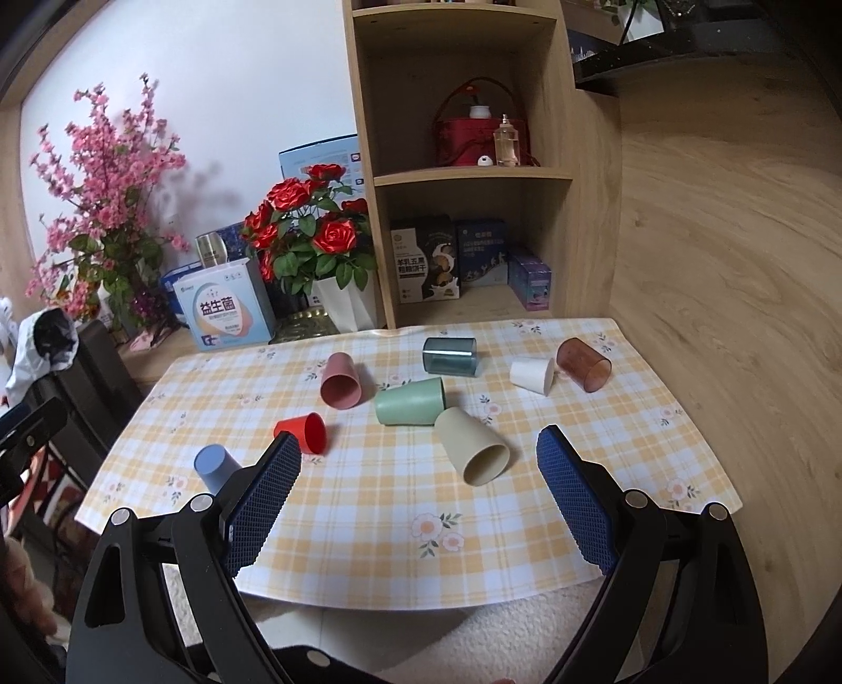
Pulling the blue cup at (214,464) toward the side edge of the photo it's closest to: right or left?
left
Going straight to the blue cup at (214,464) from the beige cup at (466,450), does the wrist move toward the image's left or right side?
left
